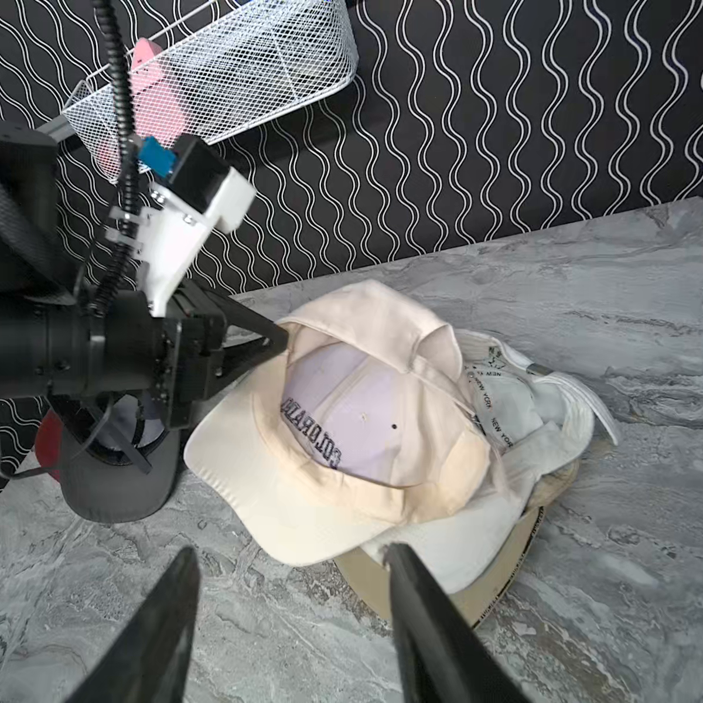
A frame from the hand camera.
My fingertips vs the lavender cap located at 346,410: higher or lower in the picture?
Lower.
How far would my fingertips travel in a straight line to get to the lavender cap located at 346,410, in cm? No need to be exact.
26 centimetres.
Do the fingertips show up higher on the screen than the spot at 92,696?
Yep.
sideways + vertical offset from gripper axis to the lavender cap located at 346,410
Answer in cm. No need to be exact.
Right by 4 centimetres; down by 12 centimetres.
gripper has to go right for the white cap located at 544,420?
Yep.
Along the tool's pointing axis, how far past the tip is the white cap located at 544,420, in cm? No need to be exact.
25 centimetres.
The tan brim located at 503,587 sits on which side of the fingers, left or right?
Right.
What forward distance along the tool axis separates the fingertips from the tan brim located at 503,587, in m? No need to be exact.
0.15 metres.
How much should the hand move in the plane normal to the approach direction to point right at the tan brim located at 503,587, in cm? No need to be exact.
Right by 17 centimetres; down by 23 centimetres.
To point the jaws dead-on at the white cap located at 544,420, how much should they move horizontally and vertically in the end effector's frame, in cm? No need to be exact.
Right by 24 centimetres; down by 14 centimetres.
